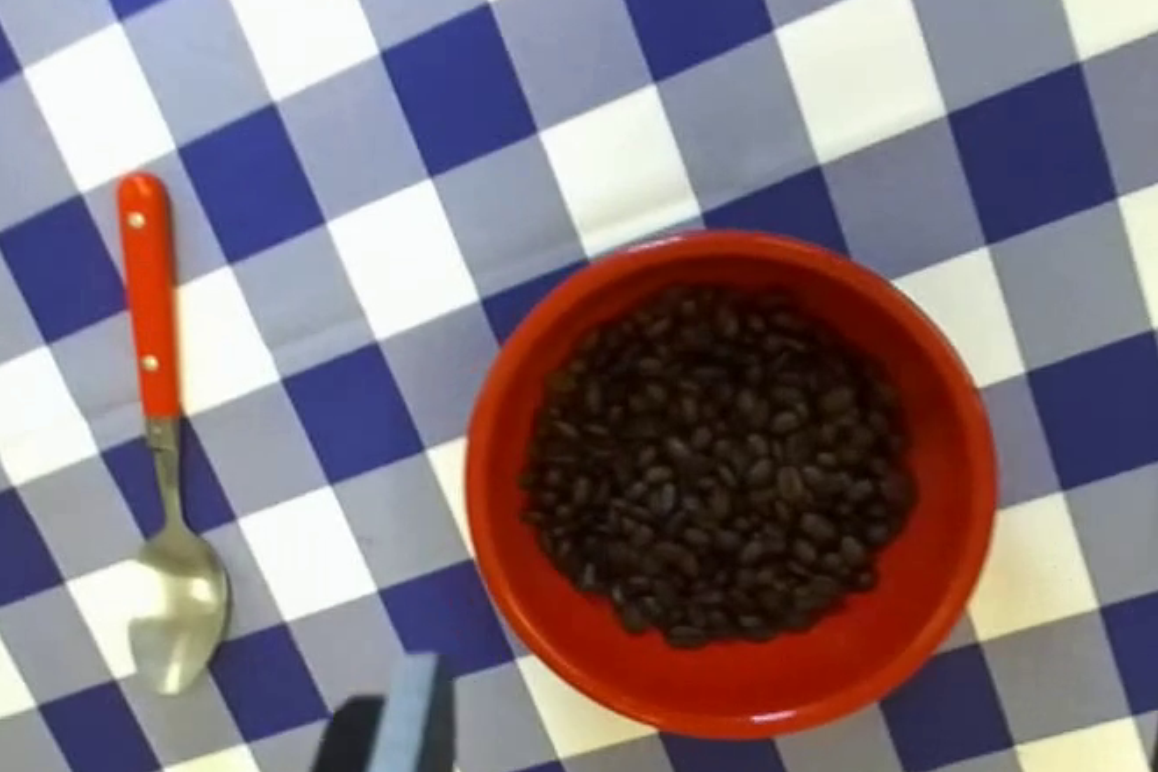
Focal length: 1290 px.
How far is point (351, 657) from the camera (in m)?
0.50
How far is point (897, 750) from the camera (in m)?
0.47
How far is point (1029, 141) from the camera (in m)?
0.40
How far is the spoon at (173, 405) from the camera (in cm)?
50.2
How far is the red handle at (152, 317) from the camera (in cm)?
45.6
